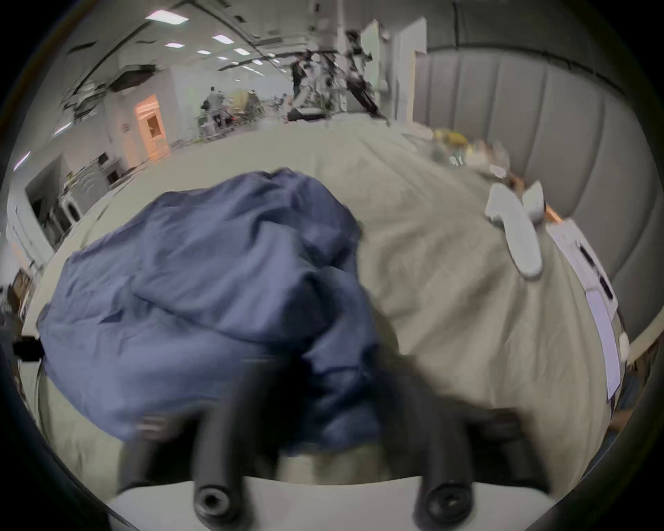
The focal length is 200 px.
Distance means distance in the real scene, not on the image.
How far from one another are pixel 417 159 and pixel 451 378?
0.354 meters

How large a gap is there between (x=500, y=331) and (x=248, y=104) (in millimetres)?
7037

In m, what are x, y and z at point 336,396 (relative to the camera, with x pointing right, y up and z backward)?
(0.002, -0.064, -0.082)

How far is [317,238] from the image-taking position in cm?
15.4

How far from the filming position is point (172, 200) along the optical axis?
0.609 ft

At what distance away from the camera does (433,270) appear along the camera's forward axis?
0.480ft

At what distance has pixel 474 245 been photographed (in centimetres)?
16.6

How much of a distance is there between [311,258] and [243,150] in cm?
42.7

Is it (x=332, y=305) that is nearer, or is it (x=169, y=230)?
(x=332, y=305)

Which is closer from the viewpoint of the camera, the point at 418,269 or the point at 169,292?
the point at 169,292

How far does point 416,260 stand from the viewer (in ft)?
0.503

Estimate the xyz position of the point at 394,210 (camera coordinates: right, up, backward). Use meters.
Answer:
(0.066, 0.059, -0.199)

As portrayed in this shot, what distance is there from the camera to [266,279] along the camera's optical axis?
0.106 m

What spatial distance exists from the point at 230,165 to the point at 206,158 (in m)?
0.169

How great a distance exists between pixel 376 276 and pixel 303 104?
13.537ft

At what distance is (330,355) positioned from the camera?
3.58 inches

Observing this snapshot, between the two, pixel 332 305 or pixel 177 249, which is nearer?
pixel 332 305

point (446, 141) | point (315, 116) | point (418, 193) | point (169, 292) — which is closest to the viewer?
point (169, 292)

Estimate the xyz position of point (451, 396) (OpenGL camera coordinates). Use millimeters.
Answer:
(70, -77, -85)

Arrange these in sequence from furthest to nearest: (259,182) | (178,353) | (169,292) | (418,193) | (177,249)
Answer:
(418,193) > (259,182) > (177,249) > (169,292) > (178,353)

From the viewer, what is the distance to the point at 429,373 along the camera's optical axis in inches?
3.78

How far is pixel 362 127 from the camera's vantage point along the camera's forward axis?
1.718 feet

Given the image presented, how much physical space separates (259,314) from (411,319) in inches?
3.70
